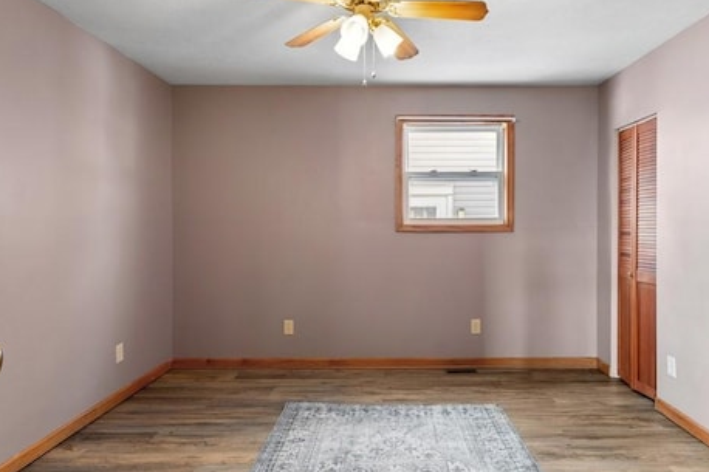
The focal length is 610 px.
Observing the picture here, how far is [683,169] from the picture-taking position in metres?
3.58

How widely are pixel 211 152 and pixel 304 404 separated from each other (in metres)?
2.30

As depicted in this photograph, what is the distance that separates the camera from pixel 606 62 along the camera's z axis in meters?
4.27

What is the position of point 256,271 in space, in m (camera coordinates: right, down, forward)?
(-0.82, 0.30, 5.25)

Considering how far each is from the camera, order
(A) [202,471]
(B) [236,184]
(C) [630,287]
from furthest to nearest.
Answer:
(B) [236,184] > (C) [630,287] > (A) [202,471]

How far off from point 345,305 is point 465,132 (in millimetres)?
1798

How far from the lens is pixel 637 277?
4338 mm

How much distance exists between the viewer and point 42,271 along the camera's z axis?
336 centimetres

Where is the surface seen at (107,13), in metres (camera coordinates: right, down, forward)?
(-1.35, -1.23, 3.43)

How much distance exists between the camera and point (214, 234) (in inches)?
207

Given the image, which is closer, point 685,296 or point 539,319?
point 685,296

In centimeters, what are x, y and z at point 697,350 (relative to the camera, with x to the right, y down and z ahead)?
(197, 66, 342)

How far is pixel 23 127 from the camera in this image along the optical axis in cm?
317

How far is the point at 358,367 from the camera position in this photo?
17.0 feet

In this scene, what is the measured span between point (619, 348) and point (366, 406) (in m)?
2.07

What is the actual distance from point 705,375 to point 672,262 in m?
0.73

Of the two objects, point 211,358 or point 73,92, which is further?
point 211,358

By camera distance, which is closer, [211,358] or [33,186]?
[33,186]

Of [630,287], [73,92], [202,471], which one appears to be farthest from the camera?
[630,287]

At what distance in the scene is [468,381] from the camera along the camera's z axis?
15.4 feet

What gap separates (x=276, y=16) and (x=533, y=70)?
2110mm

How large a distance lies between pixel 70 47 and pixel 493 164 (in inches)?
129

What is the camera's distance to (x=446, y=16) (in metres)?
2.60
